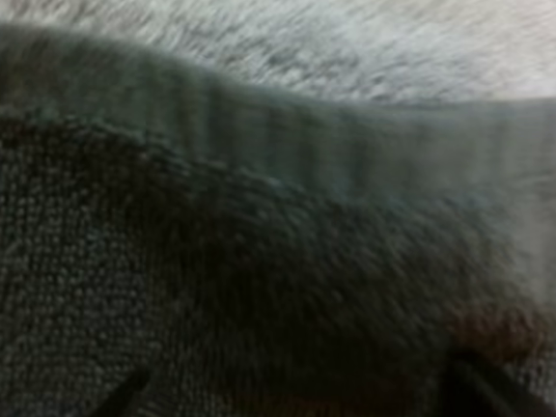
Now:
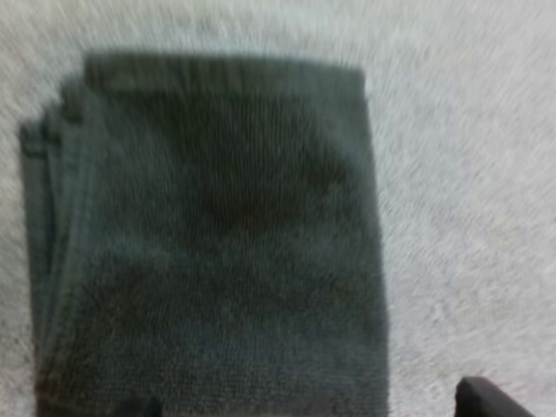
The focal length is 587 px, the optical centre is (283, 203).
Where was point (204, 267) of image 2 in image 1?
out of view
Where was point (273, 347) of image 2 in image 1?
out of view
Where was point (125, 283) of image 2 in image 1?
out of view
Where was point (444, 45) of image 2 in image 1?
out of view
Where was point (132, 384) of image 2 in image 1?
out of view
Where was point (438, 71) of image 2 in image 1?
out of view
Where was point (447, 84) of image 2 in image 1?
out of view
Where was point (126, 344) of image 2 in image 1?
out of view
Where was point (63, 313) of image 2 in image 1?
out of view
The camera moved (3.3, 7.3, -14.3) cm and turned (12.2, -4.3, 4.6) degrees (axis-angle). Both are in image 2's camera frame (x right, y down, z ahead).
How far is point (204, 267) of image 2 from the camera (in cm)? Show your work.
Same point in image 1: out of view, so can't triangulate
Estimated depth ≈ 20.1 cm
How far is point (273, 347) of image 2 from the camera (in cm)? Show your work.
Same point in image 1: out of view, so can't triangulate
Estimated depth ≈ 22.3 cm
